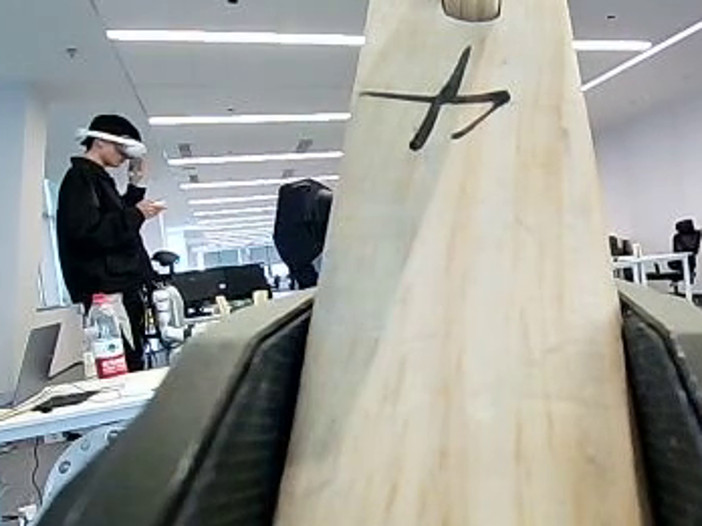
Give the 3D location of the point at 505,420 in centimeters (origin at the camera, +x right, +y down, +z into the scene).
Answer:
(1.9, 1.9, 7.2)

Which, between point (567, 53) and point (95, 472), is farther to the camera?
point (567, 53)

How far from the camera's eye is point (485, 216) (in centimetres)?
8.8

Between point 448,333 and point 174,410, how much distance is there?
0.034 m

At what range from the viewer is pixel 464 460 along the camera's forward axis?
7.0 centimetres

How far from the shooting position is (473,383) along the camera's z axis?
75 millimetres

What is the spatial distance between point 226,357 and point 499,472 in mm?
35

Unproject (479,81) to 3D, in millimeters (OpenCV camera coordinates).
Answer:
(21, -30, 100)

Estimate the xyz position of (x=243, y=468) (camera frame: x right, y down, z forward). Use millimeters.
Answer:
(-11, 22, 69)

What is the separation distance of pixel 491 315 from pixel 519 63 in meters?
0.047

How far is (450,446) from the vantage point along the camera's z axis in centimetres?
7.1

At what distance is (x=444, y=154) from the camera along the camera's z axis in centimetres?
9.4

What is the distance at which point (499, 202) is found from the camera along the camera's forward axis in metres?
0.088

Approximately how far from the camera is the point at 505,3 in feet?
0.356

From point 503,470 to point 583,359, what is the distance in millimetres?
18

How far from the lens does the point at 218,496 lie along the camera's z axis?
2.51 inches

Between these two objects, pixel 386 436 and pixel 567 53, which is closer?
pixel 386 436

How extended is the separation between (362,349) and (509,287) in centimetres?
2.2

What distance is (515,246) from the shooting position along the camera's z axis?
0.278 ft
